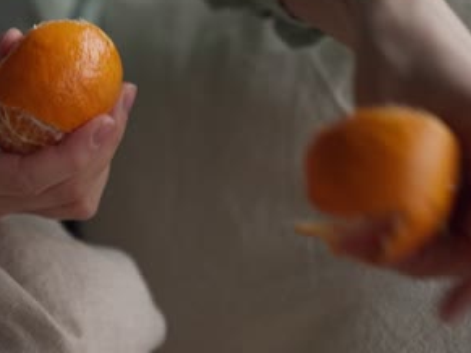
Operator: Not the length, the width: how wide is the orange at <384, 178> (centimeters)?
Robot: 6.2
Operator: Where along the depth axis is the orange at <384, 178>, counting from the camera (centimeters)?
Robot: 51.3
